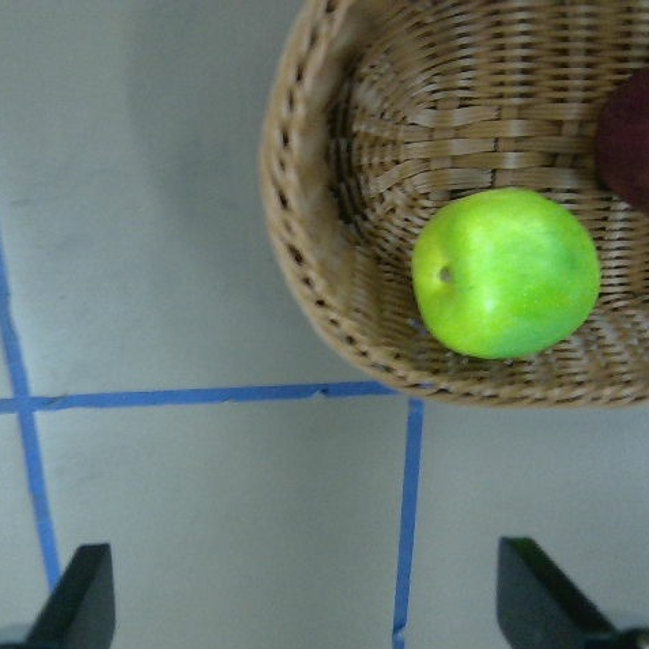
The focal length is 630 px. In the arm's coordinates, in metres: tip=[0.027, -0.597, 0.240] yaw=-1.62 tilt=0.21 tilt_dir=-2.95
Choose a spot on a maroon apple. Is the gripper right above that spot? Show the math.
Maroon apple: at (640, 148)
Spot straight below the gripper: (256, 318)
Error right in the picture: about 0.177 m
Error up in the picture: about 0.096 m
Picture right, in the arm's axes = (cos(yaw), sin(yaw)) = (cos(-1.62), sin(-1.62)) = (-0.049, -0.999)
Picture up, in the arm's axes = (-sin(yaw), cos(yaw)) = (0.999, -0.049)
Move = error right * picture right + error up * picture up = 0.177 * (-0.049, -0.999) + 0.096 * (0.999, -0.049) = (0.087, -0.182) m
Target = tip + move = (0.027, -0.597) + (0.087, -0.182) = (0.114, -0.779) m
Distance to move = sqrt(0.087^2 + (-0.182)^2) = 0.202 m
Lined up (within 0.02 m)? 0.202 >= 0.02, so no
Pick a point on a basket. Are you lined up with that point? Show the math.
Basket: at (410, 108)
Spot straight below the gripper: (256, 318)
Error right in the picture: about 0.081 m
Error up in the picture: about 0.116 m
Picture right, in the arm's axes = (cos(yaw), sin(yaw)) = (cos(-1.62), sin(-1.62)) = (-0.049, -0.999)
Picture up, in the arm's axes = (-sin(yaw), cos(yaw)) = (0.999, -0.049)
Move = error right * picture right + error up * picture up = 0.081 * (-0.049, -0.999) + 0.116 * (0.999, -0.049) = (0.112, -0.087) m
Target = tip + move = (0.027, -0.597) + (0.112, -0.087) = (0.139, -0.684) m
Distance to move = sqrt(0.112^2 + (-0.087)^2) = 0.142 m
Lined up (within 0.02 m)? 0.142 >= 0.02, so no
